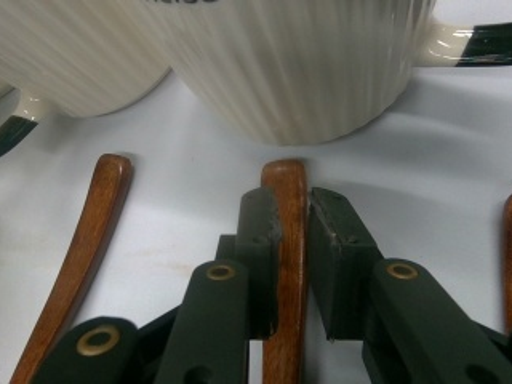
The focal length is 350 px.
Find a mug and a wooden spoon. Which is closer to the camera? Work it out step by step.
Mug: at (295, 66), depth: about 7.8 cm
Wooden spoon: at (111, 178), depth: about 13.7 cm
Compare the depths: 7.8 < 13.7
Closer to the camera: mug
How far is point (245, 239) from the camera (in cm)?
7.5
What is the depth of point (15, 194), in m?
0.161
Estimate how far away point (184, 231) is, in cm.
12.9
